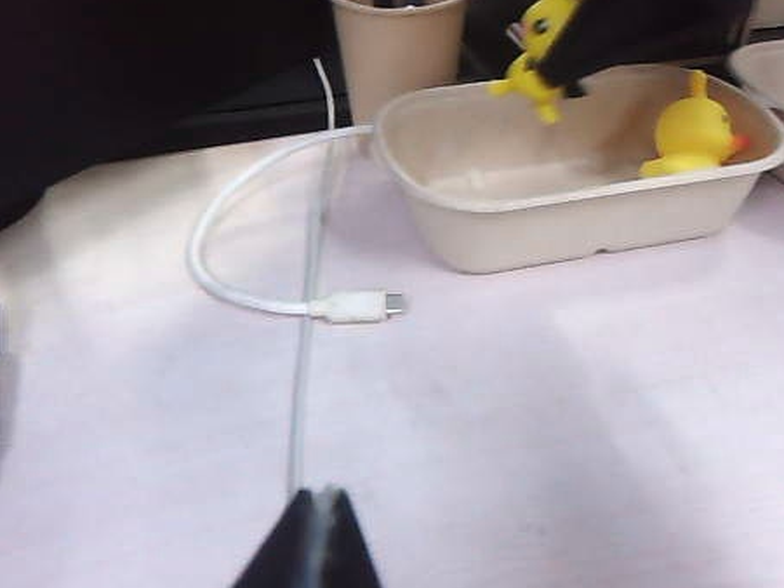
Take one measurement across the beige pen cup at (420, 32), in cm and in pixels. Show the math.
Actual size ≈ 6.4 cm
Edge pixels: (341, 49), (463, 23)
Apparent size = √((463 − 341)² + (49 − 23)²) = 125 px
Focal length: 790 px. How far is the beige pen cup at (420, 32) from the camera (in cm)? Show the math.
Distance = focal length × actual size / apparent size = 790 × 6.4 / 125 = 40.4 cm
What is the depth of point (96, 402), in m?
0.291
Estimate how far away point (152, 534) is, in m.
0.246
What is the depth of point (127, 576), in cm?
23.5
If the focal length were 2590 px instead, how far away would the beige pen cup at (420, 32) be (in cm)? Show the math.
Distance = focal length × actual size / apparent size = 2590 × 6.4 / 125 = 132.6 cm
